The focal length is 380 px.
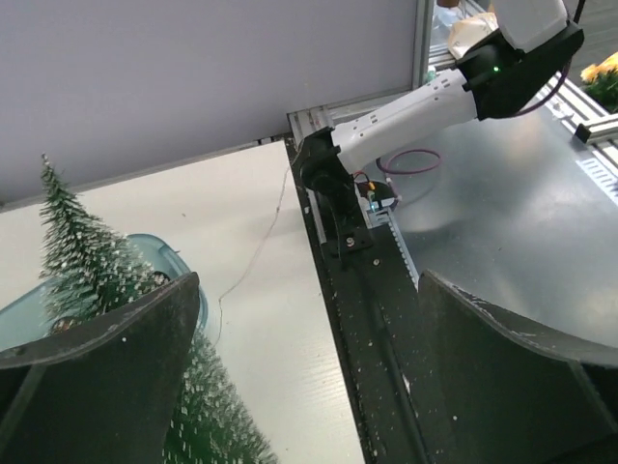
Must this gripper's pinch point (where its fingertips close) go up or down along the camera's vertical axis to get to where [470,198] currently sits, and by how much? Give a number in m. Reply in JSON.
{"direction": "up", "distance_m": 0.079}

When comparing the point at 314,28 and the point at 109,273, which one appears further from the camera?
the point at 314,28

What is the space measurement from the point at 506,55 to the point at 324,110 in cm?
45.0

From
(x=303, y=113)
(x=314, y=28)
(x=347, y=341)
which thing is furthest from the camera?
(x=303, y=113)

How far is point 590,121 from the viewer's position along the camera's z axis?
2.213ft

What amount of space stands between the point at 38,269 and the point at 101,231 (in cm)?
62.4

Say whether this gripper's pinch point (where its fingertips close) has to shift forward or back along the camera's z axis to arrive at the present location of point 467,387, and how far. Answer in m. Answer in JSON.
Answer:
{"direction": "back", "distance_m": 0.047}

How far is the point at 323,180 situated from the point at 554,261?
0.357 m

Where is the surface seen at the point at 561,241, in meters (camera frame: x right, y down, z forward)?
(0.376, 0.009, 0.565)

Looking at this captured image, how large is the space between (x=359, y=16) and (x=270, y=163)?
0.332 metres

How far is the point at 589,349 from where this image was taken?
0.239 ft

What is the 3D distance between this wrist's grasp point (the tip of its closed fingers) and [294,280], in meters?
0.451

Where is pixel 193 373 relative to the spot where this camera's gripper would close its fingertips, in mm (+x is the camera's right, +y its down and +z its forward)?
(-77, 74, 100)

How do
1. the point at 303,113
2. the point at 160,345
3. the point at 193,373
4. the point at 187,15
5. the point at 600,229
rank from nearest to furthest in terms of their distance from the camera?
the point at 160,345 → the point at 193,373 → the point at 600,229 → the point at 187,15 → the point at 303,113

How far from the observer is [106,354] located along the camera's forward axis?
0.268 ft

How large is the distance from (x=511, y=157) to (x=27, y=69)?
903 mm

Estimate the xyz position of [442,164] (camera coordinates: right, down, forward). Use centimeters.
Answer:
(24.1, -13.0, 69.6)

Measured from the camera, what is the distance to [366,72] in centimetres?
81.5

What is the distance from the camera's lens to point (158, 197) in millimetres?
761

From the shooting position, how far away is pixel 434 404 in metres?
0.455

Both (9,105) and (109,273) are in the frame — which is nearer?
(109,273)

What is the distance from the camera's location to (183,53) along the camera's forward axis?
718mm

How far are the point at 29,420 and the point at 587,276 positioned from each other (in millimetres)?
635

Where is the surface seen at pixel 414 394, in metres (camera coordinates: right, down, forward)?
(0.127, 0.198, 0.465)

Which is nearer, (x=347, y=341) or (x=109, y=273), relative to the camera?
(x=109, y=273)

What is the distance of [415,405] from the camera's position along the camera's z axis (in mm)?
457

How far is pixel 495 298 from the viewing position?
52.6cm
